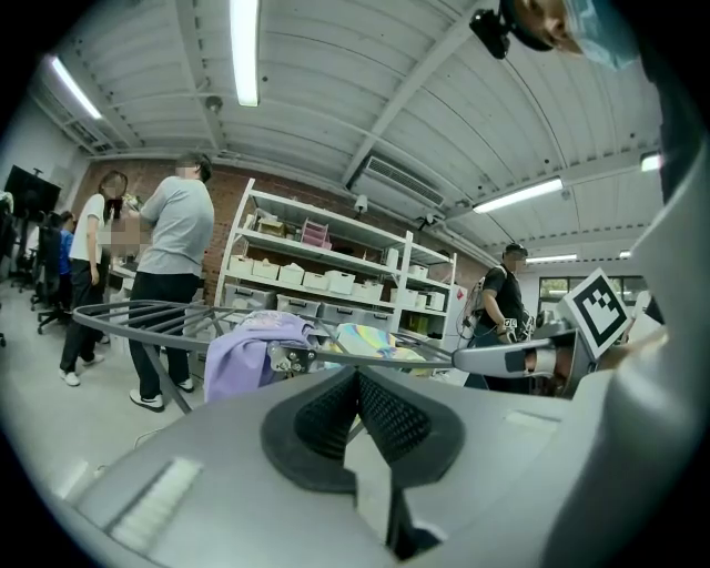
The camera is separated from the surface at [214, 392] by 0.21 m.
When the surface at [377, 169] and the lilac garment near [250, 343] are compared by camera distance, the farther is the surface at [377, 169].
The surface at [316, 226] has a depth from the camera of 1.70 m.
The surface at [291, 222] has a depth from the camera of 2.12 m.
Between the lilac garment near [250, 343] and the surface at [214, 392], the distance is 0.11 m.
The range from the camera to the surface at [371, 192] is 2.29 m.
